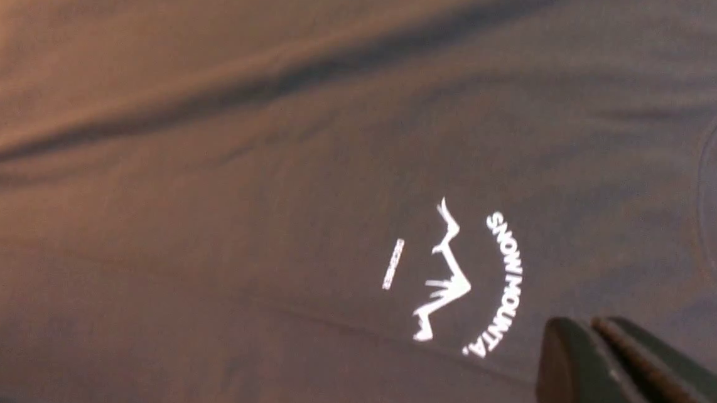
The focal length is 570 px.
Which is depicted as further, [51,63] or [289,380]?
[51,63]

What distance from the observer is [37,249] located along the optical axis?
0.367 m

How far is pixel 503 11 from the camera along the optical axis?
0.352m

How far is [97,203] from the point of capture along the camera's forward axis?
0.368m

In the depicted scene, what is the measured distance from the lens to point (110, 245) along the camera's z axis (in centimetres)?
35.9

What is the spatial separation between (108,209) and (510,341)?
0.257 metres

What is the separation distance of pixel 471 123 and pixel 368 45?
0.082 metres

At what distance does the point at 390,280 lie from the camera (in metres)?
0.325

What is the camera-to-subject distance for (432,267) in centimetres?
32.3

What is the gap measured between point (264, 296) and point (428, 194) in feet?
0.371

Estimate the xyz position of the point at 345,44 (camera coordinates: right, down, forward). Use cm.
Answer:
(-0.8, -9.9, 36.1)

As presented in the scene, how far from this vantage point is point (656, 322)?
297mm

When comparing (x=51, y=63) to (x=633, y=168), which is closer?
(x=633, y=168)

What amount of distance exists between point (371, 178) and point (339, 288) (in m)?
0.068

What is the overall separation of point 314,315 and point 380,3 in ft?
0.652

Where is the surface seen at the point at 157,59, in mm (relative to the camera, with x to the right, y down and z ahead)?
(-131, -93, 382)

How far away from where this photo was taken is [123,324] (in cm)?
34.4

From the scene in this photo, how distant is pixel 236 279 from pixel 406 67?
165 millimetres

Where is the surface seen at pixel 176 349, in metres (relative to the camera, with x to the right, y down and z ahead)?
(-0.106, 0.086, 0.335)

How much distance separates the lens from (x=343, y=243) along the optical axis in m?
0.334
